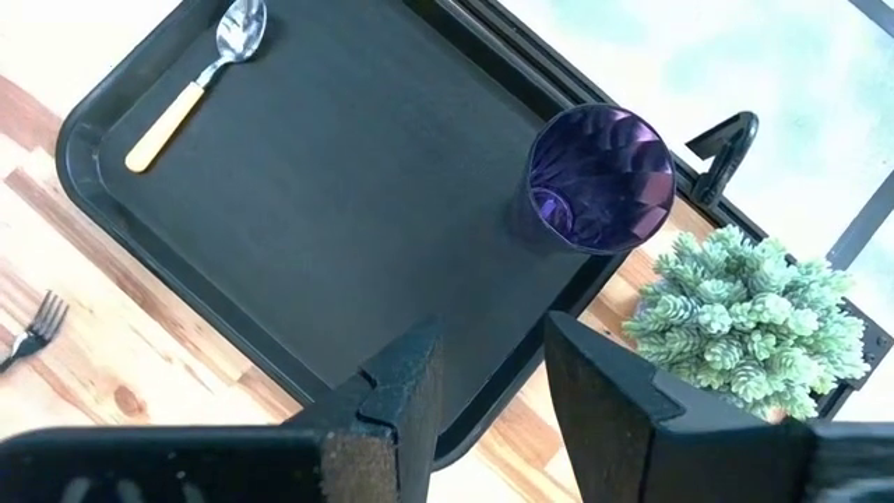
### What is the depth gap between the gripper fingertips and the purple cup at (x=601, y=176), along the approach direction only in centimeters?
24.1

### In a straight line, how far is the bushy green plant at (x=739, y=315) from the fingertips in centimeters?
25.2

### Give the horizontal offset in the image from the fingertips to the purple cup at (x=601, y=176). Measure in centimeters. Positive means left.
-9.7

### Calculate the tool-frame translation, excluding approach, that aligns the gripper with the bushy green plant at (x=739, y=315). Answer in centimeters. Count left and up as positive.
(-17.2, -8.5)

